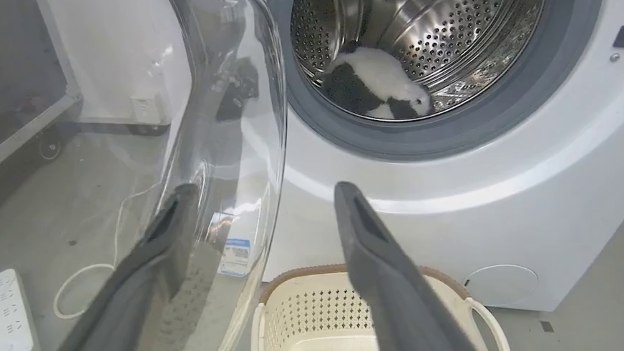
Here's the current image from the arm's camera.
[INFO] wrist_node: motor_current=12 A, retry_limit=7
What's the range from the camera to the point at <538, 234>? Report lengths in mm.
around 524 millimeters
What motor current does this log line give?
12 A
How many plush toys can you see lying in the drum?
I can see one plush toy in the drum.
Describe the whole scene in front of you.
An open white front-loading washing machine stands on a grey floor, with its clear door swung to the left and a black and white soft toy inside the metal drum. A cream basket with holes in its side sits below the opening, between the dark, blurry fingers of my gripper. To the left there are a white cable and part of a white power strip on the floor.
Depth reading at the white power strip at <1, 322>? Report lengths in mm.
around 578 millimeters
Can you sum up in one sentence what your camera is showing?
My gripper is in front of an open front-loading washing machine with a black and white plush toy in its drum and a pale basket on the floor below.
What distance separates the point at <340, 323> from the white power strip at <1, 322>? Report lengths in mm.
around 628 millimeters
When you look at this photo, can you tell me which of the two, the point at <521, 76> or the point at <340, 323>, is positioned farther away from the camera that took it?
the point at <340, 323>
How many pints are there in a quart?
There are two pints in a quart.
